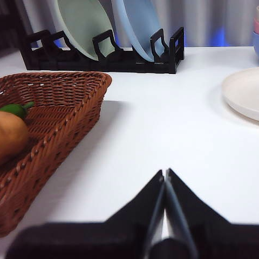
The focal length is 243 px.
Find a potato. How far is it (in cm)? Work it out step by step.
Location: (5, 138)
Endpoints: (8, 113), (8, 160)
Apparent size = 160 - 113 = 47 px
Real size ≈ 5.4 cm
Depth = focal length · real size / apparent size = 243 · 5.4 / 47 = 27.9 cm
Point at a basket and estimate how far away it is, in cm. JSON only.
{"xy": [59, 107], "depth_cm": 41.3}
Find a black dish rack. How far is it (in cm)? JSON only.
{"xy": [102, 54], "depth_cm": 59.0}
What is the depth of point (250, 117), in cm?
35.8
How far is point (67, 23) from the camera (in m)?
0.544
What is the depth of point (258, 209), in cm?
23.5
